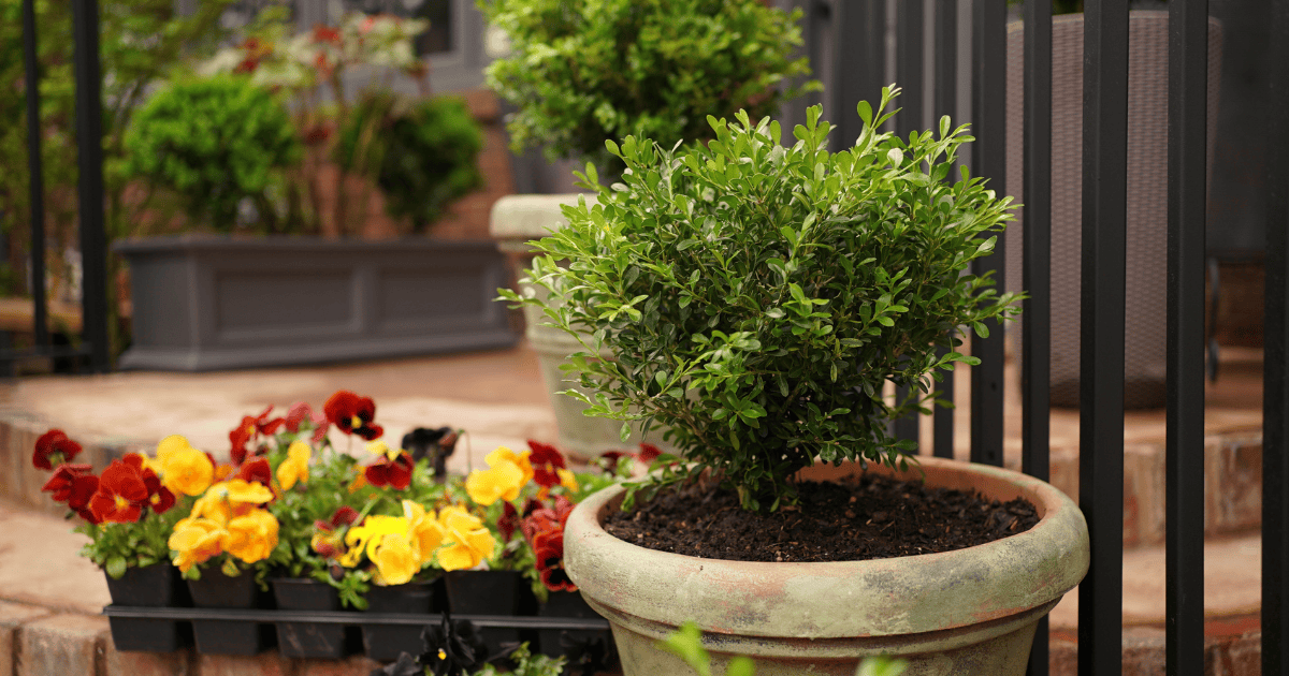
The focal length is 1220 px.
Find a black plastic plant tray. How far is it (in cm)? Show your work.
Position in the image: (355, 617)
Opposite edges: (103, 610), (606, 625)
Size in the image = √((606 - 103)² + (625 - 610)²) = 503 px
Physical size ≈ 45.5 cm
Depth = focal length · physical size / size in the image = 1220 · 45.5 / 503 = 110.4 cm
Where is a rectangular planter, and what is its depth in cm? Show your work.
Position in the image: (307, 298)
Opposite edges: (133, 303), (504, 307)
Size in the image = √((504 - 133)² + (307 - 303)²) = 371 px
Physical size ≈ 78.4 cm
Depth = focal length · physical size / size in the image = 1220 · 78.4 / 371 = 257.8 cm
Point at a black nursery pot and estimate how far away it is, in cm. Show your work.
Position in the image: (147, 597)
Opposite edges: (140, 568), (155, 651)
Size in the image = √((155 - 140)² + (651 - 568)²) = 84 px
Physical size ≈ 7.9 cm
Depth = focal length · physical size / size in the image = 1220 · 7.9 / 84 = 114.7 cm
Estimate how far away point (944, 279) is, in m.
0.868
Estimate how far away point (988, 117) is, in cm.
101.6
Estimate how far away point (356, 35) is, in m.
2.604
